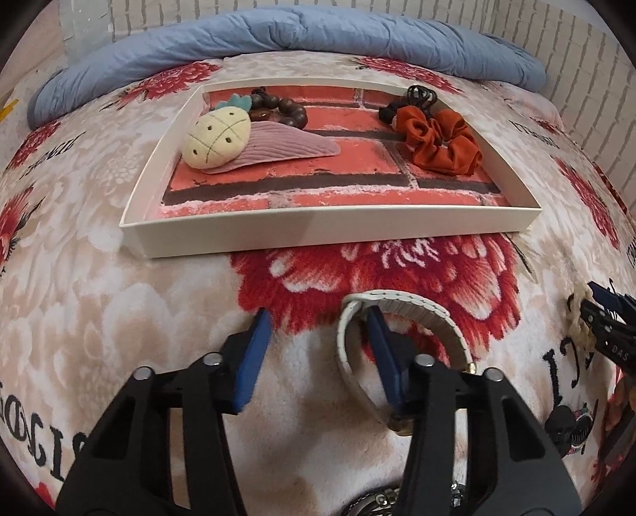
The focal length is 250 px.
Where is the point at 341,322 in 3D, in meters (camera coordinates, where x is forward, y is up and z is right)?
(0.109, -0.032, 0.011)

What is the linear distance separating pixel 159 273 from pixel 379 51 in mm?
746

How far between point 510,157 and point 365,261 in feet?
1.013

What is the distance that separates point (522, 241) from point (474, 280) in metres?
0.100

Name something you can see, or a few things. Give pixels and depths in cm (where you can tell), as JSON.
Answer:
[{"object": "pineapple plush clip", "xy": [216, 137], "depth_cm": 15.0}, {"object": "blue quilt", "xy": [278, 35]}, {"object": "white-strapped watch", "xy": [413, 313], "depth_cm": 11.7}, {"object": "white tray", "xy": [329, 232], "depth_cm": 13.9}, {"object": "orange scrunchie", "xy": [441, 139], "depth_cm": 20.9}]

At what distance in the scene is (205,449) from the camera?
0.040m

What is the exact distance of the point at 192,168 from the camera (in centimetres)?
16.4

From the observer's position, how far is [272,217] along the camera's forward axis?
0.393 feet

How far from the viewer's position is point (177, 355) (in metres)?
0.107

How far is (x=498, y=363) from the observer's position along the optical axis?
115mm

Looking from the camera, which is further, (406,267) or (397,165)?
(397,165)

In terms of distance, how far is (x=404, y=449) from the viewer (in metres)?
0.089

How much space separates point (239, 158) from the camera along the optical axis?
17.1cm

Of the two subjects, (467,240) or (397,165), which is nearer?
(467,240)

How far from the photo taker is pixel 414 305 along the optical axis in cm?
11.1

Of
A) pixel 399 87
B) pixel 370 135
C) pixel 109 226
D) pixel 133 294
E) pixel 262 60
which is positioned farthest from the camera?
pixel 262 60

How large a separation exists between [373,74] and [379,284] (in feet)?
1.403

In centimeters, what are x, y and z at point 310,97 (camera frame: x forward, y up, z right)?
(27.4, 20.3, -1.0)
